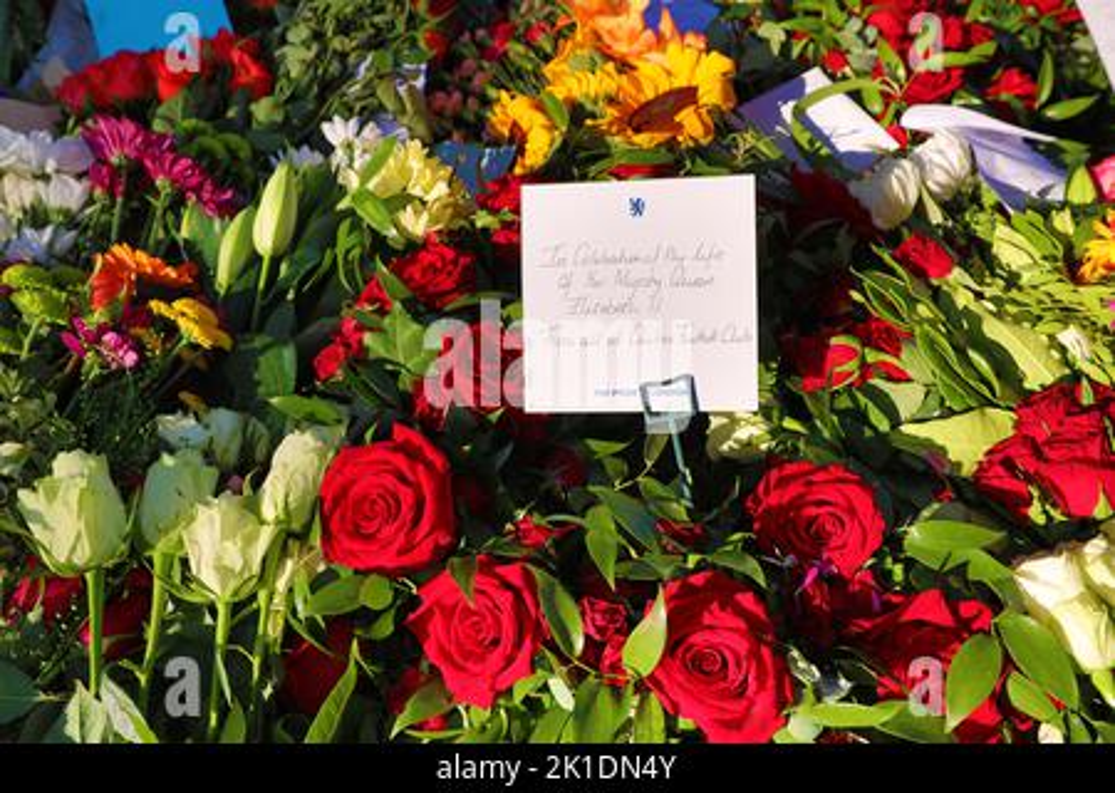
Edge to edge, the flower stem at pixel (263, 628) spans 0.006 m.
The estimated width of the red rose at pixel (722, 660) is 0.074 m.
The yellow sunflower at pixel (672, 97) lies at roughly 1.041 m from the camera.
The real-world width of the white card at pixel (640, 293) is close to 0.118 m.
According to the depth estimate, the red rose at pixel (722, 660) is 0.769 m from the camera.
